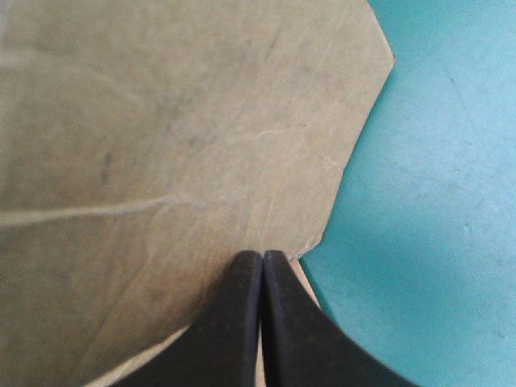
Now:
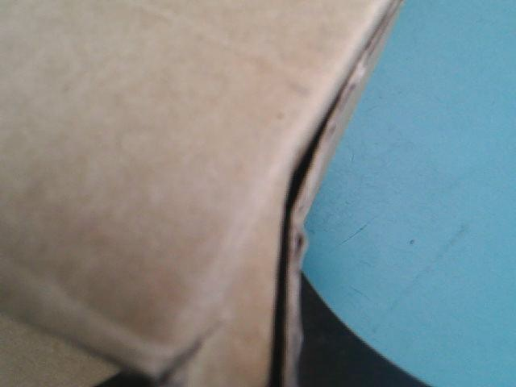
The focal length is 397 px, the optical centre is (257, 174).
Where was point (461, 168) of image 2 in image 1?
out of view
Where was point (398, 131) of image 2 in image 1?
out of view
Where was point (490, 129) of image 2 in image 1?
out of view
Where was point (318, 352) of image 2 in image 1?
on the gripper
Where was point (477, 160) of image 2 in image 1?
out of view
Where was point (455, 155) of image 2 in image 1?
out of view
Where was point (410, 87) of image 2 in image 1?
out of view
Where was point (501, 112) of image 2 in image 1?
out of view
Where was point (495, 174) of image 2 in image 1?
out of view
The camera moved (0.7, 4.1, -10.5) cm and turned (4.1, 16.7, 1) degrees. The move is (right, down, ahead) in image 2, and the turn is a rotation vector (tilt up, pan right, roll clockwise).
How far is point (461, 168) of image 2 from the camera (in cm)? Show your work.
Match in image 1: out of view, so can't triangulate
Estimated depth: about 30.5 cm
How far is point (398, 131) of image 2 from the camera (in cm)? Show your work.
Match in image 1: out of view, so can't triangulate
Estimated depth: about 31.4 cm
